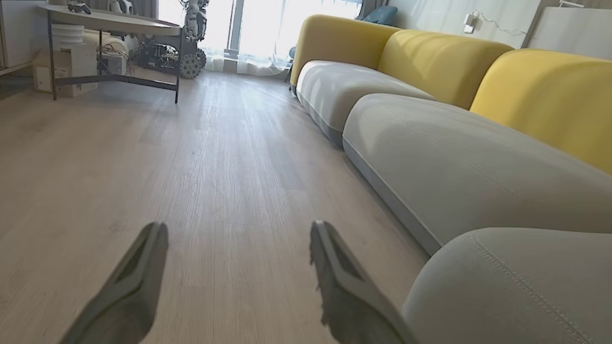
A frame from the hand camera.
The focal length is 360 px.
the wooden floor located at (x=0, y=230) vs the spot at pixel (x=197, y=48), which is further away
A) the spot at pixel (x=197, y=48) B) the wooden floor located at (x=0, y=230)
A

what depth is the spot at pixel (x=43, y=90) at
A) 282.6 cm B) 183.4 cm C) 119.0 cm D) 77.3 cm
B

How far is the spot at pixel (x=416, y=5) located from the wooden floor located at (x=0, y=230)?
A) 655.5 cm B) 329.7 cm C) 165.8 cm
B

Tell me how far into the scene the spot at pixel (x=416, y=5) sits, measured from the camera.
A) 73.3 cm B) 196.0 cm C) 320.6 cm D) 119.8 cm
C

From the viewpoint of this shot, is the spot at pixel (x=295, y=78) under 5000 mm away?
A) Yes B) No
A

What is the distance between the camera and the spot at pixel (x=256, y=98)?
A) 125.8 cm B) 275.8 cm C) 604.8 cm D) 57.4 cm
B

